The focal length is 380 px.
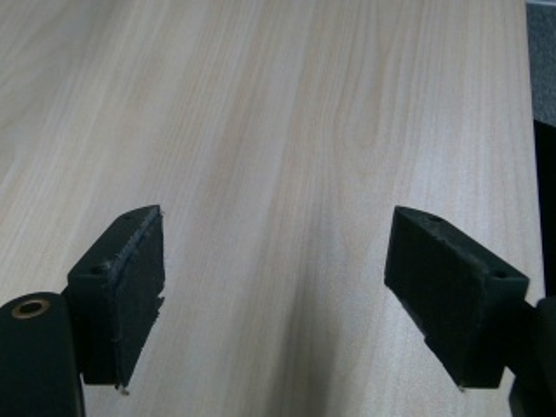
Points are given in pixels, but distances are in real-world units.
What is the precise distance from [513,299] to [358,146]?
109mm

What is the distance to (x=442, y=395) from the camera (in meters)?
0.134

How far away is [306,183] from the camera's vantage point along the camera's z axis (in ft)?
0.539

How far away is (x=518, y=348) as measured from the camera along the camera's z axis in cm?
7.5

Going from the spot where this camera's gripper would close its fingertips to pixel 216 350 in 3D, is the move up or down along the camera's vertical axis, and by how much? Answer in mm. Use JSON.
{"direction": "down", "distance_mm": 45}

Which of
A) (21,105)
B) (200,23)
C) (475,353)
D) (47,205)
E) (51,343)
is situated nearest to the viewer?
(51,343)

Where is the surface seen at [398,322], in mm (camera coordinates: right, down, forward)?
(44, 42, 143)

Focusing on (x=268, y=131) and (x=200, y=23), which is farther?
(x=200, y=23)

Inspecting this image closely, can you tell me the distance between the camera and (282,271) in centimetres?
14.9

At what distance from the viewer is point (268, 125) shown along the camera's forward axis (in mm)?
175

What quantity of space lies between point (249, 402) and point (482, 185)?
128 mm

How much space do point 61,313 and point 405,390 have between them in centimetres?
11.7

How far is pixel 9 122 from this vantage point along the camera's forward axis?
6.87 inches

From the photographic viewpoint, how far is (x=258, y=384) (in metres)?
0.133

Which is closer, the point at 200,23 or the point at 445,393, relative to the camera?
the point at 445,393

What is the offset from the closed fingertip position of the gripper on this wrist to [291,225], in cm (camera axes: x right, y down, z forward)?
(0.6, -0.1, 4.3)

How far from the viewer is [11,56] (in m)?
0.191

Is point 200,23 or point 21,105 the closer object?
point 21,105

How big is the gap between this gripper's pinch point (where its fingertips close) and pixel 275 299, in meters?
0.041

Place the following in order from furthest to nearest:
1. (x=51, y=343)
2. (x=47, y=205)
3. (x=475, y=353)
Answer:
(x=47, y=205) > (x=475, y=353) > (x=51, y=343)

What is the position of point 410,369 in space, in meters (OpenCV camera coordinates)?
(0.046, 0.057, 0.137)

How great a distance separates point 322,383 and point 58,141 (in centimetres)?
15.7

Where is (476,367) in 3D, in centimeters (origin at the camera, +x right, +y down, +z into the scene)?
(3.9, 3.1, 7.7)

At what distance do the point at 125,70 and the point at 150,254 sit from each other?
137 mm

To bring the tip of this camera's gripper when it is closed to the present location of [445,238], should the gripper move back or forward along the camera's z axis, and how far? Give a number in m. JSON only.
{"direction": "back", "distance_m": 0.028}

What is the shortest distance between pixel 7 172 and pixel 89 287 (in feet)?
0.450

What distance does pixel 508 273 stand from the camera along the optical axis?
73 mm
